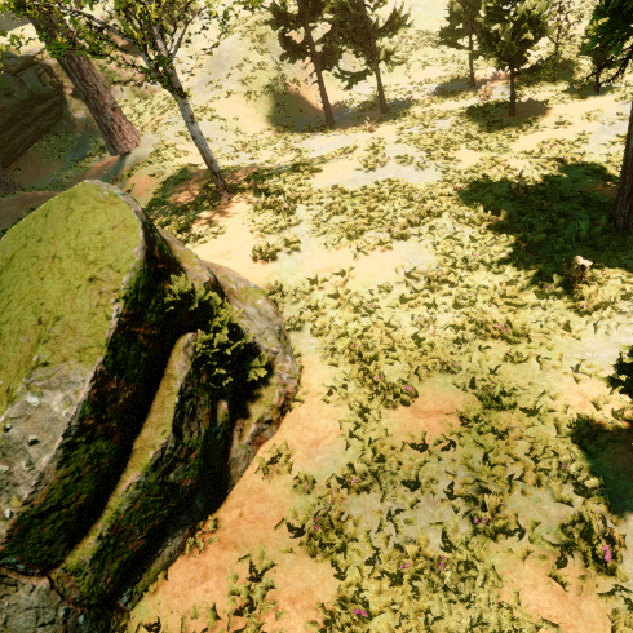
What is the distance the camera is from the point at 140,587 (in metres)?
6.88

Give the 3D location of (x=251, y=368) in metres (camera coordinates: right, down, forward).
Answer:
(-1.31, 1.08, 8.68)

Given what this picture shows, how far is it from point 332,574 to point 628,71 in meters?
25.6

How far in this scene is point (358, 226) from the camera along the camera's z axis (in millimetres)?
12400

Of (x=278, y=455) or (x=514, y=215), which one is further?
(x=514, y=215)

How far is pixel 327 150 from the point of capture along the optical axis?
66.3 feet

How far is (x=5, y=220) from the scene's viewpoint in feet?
74.5

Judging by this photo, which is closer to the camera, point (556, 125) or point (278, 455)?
point (278, 455)

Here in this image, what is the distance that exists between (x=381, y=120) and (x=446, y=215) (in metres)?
12.9

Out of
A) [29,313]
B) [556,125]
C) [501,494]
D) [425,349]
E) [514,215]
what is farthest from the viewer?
[556,125]

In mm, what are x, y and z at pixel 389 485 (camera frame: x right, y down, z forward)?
(1329, 3004, 7300)

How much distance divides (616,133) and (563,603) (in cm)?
1761

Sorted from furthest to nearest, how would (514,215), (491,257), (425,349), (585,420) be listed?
(514,215) → (491,257) → (425,349) → (585,420)

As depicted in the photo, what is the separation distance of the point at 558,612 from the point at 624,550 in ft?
4.28

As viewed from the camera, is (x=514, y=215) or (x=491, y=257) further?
(x=514, y=215)

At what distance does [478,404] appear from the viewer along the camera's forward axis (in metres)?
8.01

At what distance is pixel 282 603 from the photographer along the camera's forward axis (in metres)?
6.28

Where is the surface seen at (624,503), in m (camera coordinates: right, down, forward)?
(4.68, 2.82, 5.96)

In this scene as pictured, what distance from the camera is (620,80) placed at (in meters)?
18.6

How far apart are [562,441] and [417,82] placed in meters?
27.9

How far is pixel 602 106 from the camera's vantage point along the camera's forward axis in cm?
1713

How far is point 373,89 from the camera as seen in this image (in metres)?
29.2

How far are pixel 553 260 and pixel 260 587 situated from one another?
385 inches
